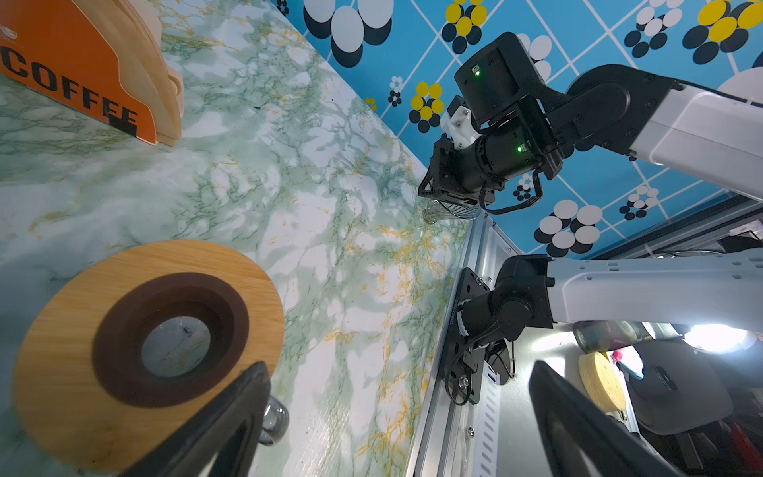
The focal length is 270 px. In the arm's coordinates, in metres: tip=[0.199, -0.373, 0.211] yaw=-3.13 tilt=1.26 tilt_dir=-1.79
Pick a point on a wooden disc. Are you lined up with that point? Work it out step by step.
Wooden disc: pixel (99, 433)
Spot straight below the gripper: (282, 418)
Offset right in the image: about -0.078 m
Offset up in the image: about -0.012 m
Image right, in the arm's axes = (cos(yaw), sin(yaw)) = (cos(-3.13), sin(-3.13)) = (-1.000, -0.012)
Image up, in the arm's axes = (-sin(yaw), cos(yaw)) = (0.012, -1.000)
Move = offset right * image right + offset up * image up = -0.078 * (-1.000, -0.012) + (-0.012) * (0.012, -1.000) = (0.078, 0.013) m
Goal = tip + move = (0.199, -0.373) + (0.078, 0.013) = (0.277, -0.360) m
Distance to move = sqrt(0.078^2 + 0.013^2) = 0.079 m
Lined up (within 0.02 m)? 0.079 >= 0.02, so no
